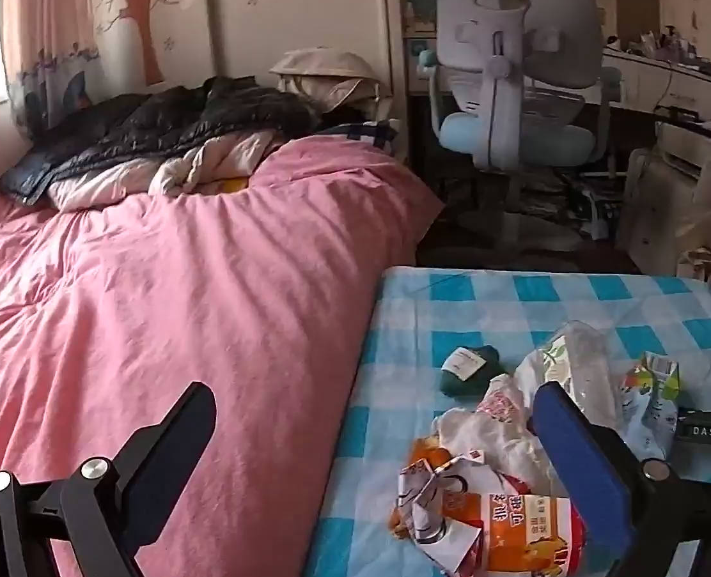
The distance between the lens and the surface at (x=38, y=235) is 0.684 m.
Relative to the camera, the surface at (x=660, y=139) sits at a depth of 0.994 m.
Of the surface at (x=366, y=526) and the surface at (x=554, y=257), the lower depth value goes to the surface at (x=366, y=526).
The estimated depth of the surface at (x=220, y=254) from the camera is 0.474 m.
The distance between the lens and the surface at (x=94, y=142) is 0.861 m.
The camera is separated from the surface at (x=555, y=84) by 0.647 m.
